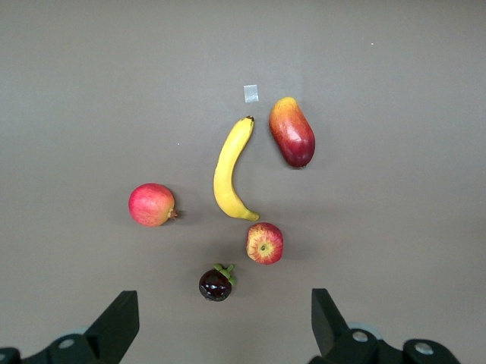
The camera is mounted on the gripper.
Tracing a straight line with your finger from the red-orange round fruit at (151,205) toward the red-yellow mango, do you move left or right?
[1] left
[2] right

2

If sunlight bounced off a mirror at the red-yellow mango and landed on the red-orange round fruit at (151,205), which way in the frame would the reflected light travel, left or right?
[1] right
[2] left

2

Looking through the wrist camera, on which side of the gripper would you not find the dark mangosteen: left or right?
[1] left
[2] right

2

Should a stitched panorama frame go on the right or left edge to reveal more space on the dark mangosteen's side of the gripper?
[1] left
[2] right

1

